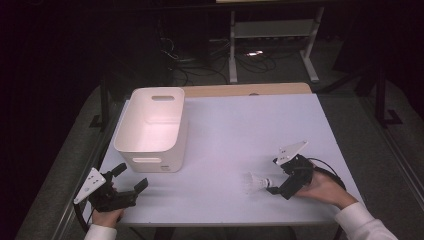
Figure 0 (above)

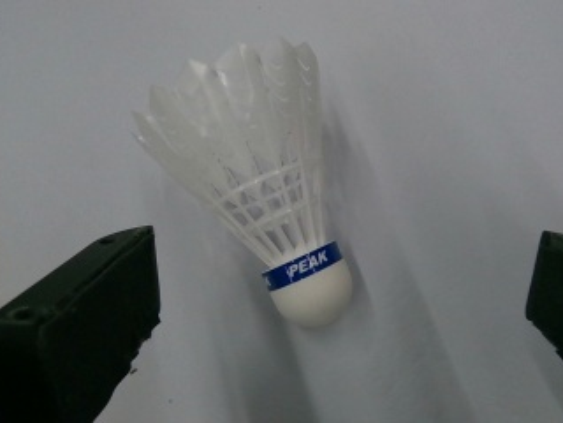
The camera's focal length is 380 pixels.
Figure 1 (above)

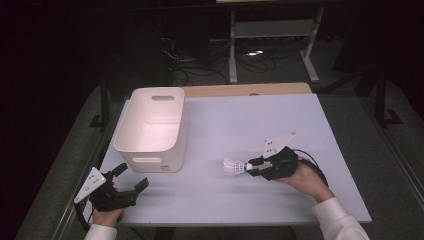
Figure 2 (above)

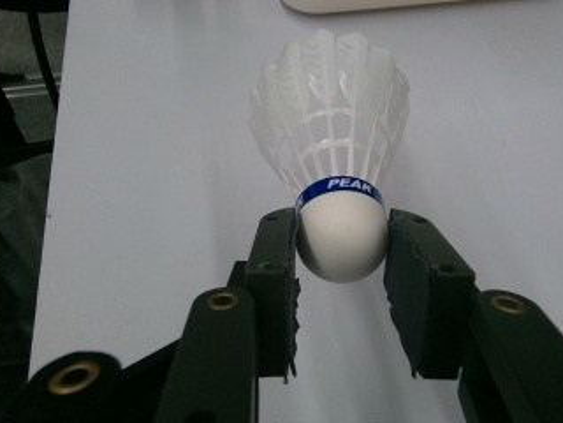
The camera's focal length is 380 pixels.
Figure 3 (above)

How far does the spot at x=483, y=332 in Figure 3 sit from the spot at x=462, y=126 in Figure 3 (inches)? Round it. Roughly 8 inches.
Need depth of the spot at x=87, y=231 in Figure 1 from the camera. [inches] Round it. Roughly 6 inches.
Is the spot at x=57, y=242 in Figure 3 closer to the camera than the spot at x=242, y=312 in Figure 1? No.
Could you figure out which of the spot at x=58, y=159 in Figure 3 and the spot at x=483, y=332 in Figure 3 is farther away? The spot at x=58, y=159 in Figure 3.
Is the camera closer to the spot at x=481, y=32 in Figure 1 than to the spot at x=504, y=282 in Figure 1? No.
